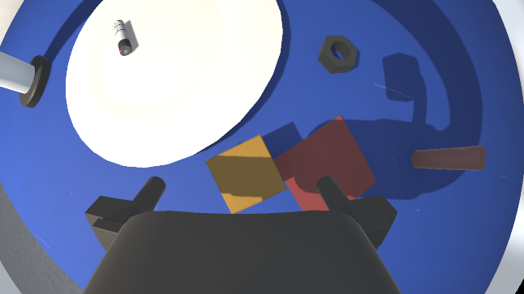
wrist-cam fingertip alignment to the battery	Left by 128mm and up by 104mm
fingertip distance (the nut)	156mm
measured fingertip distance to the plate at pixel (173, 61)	137mm
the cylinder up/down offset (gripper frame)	Up by 9mm
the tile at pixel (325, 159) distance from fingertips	88mm
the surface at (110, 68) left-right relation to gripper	Left
